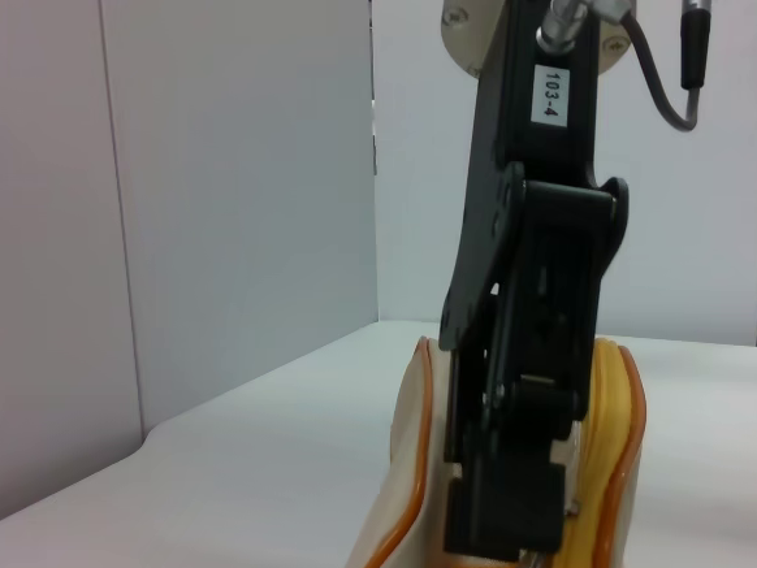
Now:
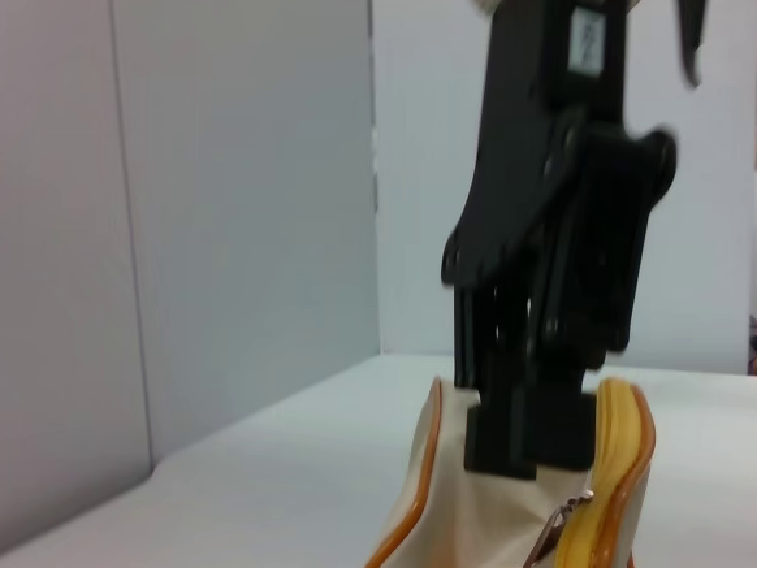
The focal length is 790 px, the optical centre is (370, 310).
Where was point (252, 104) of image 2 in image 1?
[247, 60]
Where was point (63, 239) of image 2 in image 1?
[48, 199]
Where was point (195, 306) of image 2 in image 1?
[188, 270]
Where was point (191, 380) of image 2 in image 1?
[184, 347]
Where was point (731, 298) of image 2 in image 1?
[736, 268]
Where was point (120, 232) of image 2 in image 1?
[109, 192]
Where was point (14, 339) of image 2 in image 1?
out of view
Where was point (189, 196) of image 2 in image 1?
[181, 156]
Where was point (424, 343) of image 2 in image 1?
[419, 310]
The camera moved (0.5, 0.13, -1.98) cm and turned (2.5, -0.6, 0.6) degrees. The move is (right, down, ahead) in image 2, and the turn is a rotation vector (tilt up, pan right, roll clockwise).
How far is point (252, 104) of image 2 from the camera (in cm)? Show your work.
Same point in image 1: (247, 60)
Lens distortion: small
Corrected for the turn = (247, 60) rotated by (-2.5, 0.6, -0.6) degrees = (255, 99)
Parallax in y = 99 − 104 = -5 px, too small to triangulate
Depth ≈ 71.5 cm
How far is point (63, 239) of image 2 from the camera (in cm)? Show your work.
Same point in image 1: (48, 199)
Lens distortion: small
Corrected for the turn = (48, 199) rotated by (-2.5, 0.6, -0.6) degrees = (58, 238)
Parallax in x = 58 − 63 = -5 px, too small to triangulate
Depth ≈ 52.5 cm
